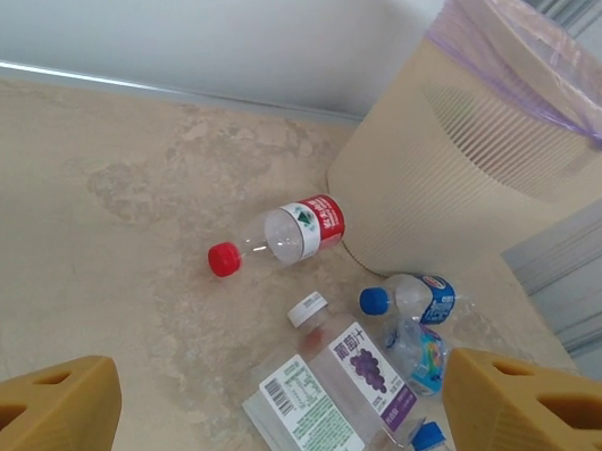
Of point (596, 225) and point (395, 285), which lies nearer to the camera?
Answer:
point (395, 285)
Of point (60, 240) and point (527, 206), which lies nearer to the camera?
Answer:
point (60, 240)
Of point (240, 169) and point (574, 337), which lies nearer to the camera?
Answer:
point (240, 169)
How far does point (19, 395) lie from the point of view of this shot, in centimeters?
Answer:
about 7.1 cm
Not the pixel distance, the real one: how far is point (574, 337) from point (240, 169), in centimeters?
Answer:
about 63.1 cm
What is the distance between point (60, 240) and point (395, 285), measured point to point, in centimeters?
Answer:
about 35.7 cm
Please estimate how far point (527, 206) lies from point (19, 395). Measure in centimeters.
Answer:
about 49.4 cm
